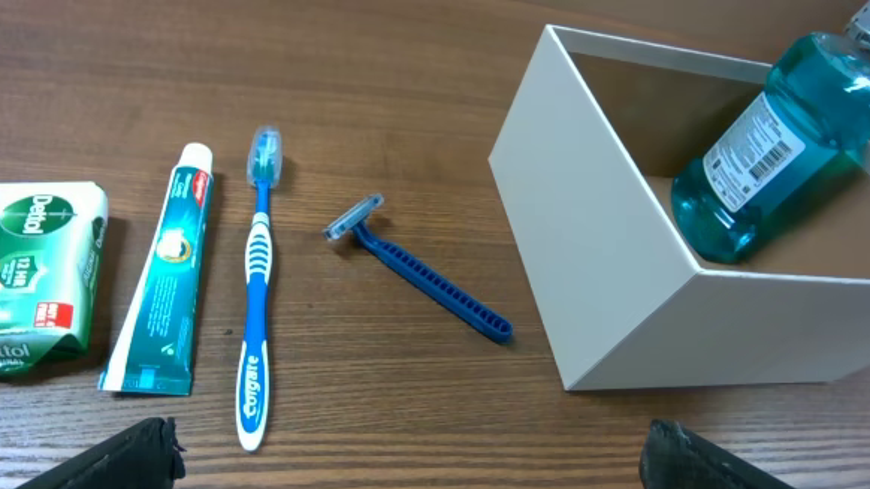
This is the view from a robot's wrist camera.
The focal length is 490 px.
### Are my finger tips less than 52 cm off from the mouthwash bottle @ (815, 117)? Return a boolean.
True

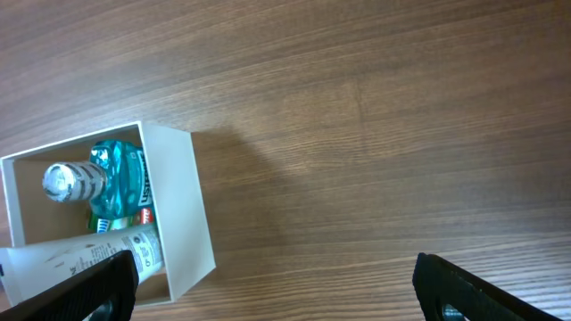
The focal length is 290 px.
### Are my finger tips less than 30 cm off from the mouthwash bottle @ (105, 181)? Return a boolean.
True

